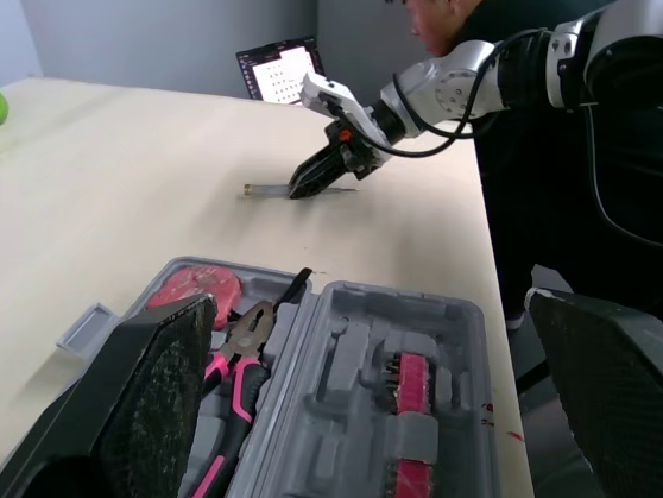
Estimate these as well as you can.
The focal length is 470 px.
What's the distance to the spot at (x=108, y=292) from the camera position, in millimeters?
Around 367 mm.
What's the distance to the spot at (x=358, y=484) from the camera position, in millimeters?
Around 233 mm.
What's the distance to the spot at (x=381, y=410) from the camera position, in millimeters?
Around 270 mm.
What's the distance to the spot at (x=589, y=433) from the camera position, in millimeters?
Around 78 mm.
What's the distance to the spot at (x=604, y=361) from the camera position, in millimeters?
Around 74 mm.
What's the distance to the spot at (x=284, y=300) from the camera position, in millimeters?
Around 339 mm.
